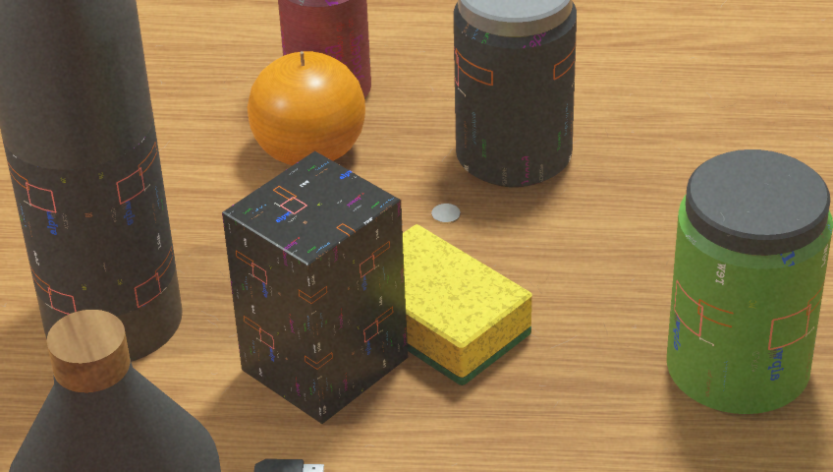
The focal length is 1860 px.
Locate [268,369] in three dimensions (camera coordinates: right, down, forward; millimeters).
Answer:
(-89, 80, 1119)

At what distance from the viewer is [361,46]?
1317mm

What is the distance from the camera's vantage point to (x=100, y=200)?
1069 millimetres

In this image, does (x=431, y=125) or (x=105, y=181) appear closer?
(x=105, y=181)

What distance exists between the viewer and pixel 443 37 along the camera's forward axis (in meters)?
1.412

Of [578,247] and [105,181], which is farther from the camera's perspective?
[578,247]

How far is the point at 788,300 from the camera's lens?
1.041m

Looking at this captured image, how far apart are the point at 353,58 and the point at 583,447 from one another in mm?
366

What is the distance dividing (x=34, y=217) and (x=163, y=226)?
8.0 centimetres

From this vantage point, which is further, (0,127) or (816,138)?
(816,138)

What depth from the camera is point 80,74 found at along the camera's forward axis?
101.2cm

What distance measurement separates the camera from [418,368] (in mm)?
1142

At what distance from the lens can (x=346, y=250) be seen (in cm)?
104.6

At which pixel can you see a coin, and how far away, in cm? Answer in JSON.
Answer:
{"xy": [446, 213], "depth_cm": 125.0}

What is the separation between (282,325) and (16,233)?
0.262m

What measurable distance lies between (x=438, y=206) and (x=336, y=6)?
0.512 feet

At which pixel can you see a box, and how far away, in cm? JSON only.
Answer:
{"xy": [317, 284], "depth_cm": 104.0}

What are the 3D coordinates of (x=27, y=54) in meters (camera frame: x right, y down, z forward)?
(-0.209, -0.098, 1.001)

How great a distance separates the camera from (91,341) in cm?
71.5
